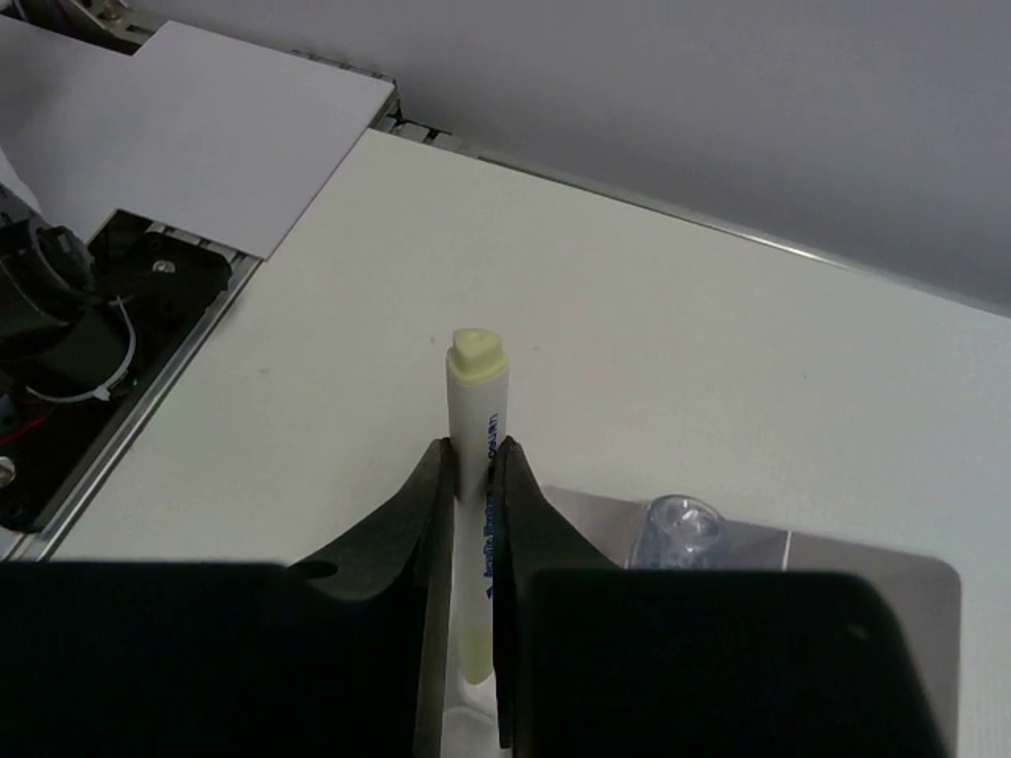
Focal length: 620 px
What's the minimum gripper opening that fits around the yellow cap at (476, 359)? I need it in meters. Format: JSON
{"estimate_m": 0.012}
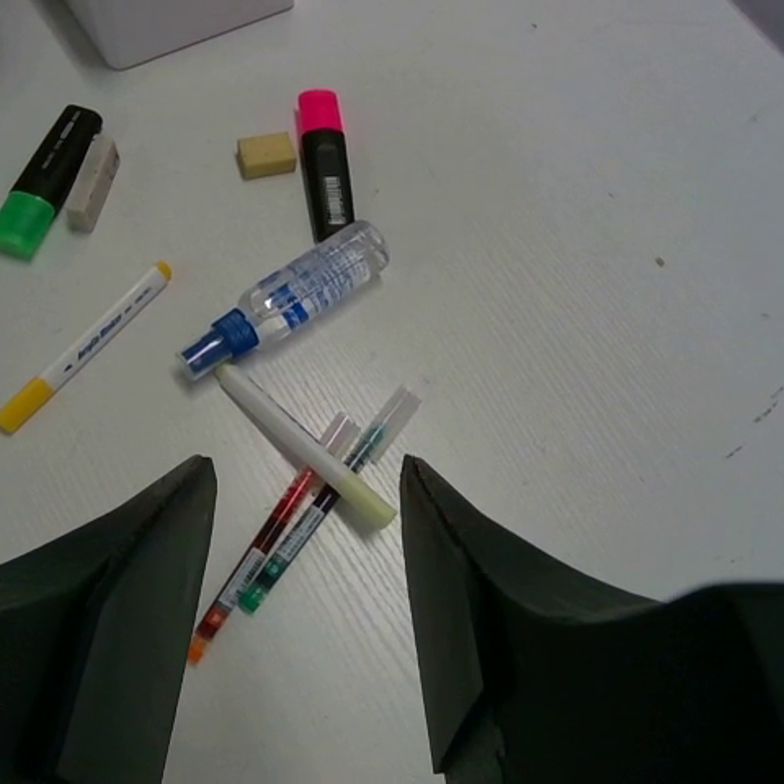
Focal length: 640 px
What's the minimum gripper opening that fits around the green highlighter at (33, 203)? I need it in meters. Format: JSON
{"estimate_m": 0.026}
